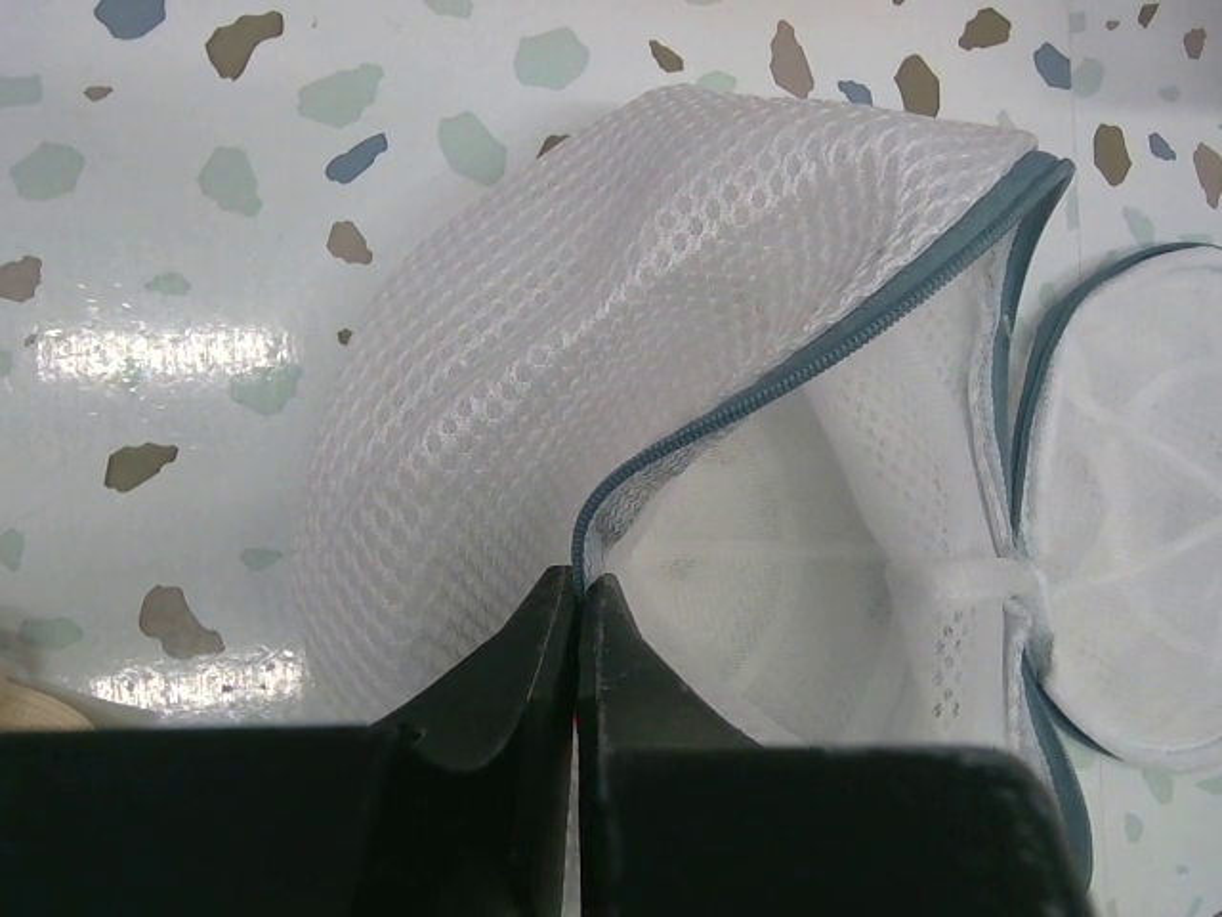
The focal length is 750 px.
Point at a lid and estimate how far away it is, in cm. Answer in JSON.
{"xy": [1117, 430], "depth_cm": 22.6}
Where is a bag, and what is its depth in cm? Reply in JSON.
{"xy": [697, 363], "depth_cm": 15.4}
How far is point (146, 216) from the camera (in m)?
0.159
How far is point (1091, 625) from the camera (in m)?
0.226
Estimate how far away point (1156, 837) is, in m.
0.235
